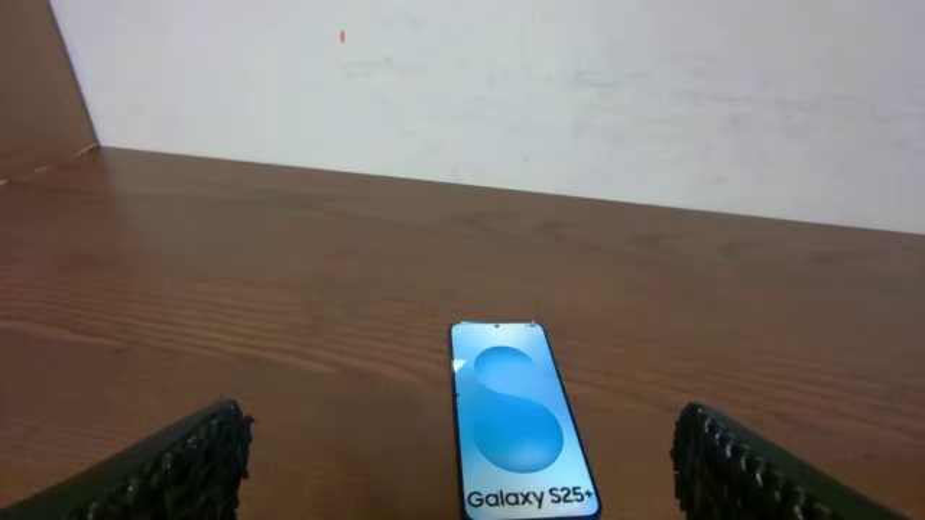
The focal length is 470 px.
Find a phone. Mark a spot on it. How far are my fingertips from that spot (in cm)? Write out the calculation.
Where the fingertips would meet: at (461, 426), depth ≈ 9.5 cm
Phone: at (522, 461), depth ≈ 27.0 cm
Ahead = object depth - fingertip depth = 27.0 - 9.5 = 17.5 cm
Right of the fingertips ≈ 3.4 cm
Down from the fingertips ≈ 8.2 cm
Total distance = √(ahead² + right² + down²) = √(17.5² + 3.4² + 8.2²) = 19.6 cm
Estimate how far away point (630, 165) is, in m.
0.594
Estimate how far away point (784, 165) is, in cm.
57.7
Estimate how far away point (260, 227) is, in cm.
49.0
